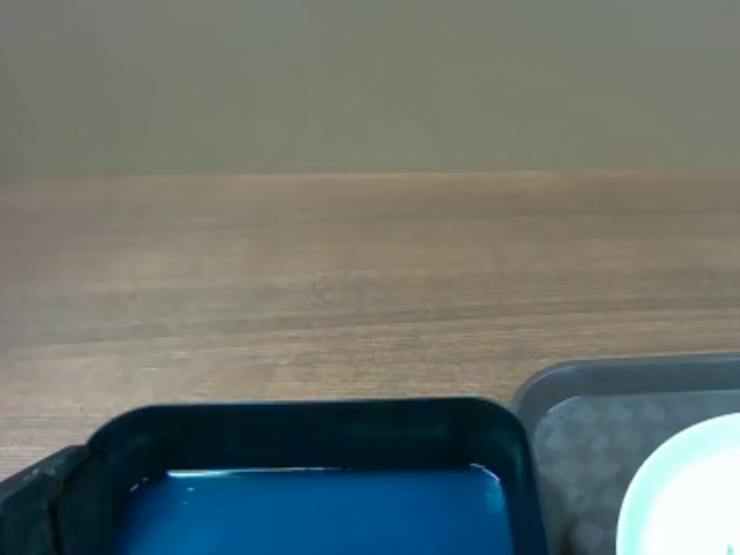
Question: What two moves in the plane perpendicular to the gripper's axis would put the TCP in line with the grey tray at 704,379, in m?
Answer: Move 0.144 metres to the right and 0.148 metres down.

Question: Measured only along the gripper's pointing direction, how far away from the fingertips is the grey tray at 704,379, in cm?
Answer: About 21.8 centimetres.

